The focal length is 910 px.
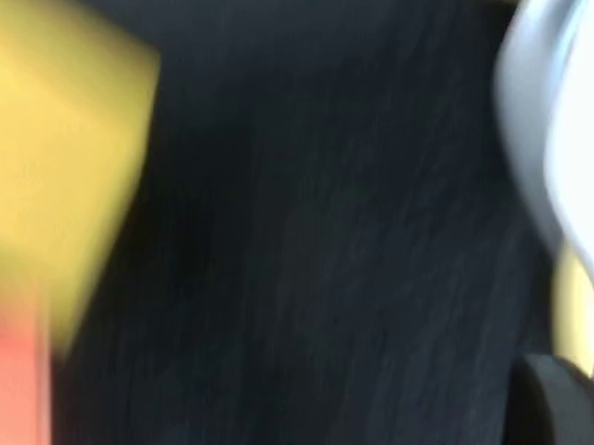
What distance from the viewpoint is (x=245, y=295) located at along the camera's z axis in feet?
0.643

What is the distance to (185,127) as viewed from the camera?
198 millimetres

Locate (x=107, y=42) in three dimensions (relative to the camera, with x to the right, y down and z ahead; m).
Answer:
(-0.041, -0.039, 0.197)

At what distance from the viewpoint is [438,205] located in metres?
0.206

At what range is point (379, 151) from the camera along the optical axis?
0.673 ft

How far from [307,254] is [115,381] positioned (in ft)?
0.161

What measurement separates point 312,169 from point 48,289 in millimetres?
66

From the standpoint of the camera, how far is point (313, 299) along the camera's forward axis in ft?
0.653

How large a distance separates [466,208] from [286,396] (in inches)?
2.30

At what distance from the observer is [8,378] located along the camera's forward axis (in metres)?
0.161

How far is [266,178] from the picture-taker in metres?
0.200

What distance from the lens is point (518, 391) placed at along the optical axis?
10.8cm

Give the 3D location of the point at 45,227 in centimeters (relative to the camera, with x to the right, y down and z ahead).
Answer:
(-4.6, 0.1, 16.5)

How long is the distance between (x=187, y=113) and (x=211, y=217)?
0.024 meters

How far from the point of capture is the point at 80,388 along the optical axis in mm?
187

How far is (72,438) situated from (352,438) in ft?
0.193

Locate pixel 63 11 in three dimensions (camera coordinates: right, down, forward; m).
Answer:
(-0.051, -0.046, 0.196)
